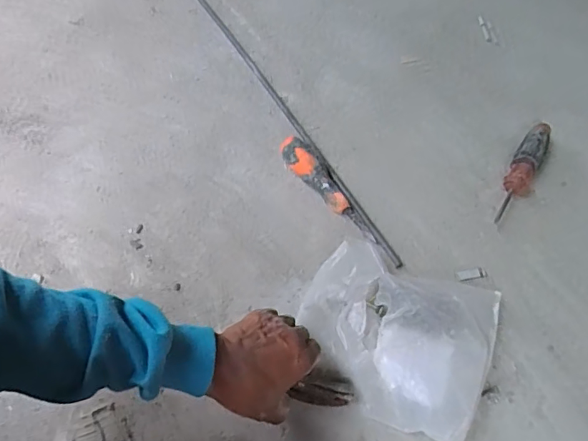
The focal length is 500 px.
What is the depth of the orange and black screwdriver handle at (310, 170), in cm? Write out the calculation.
Edge pixels: (282, 141), (349, 208)
True size parallel to the image plane ~ 11.5 cm
Size in pixels = sqrt((349 - 282)**2 + (208 - 141)**2) = 95 px
Depth = focal length * true size / size in pixels = 500 * 11.5 / 95 = 60.5 cm
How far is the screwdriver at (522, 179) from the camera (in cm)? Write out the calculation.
Edge pixels: (546, 123), (496, 223)
True size parallel to the image plane ~ 13.6 cm
Size in pixels = sqrt((546 - 496)**2 + (223 - 123)**2) = 112 px
Depth = focal length * true size / size in pixels = 500 * 13.6 / 112 = 60.7 cm
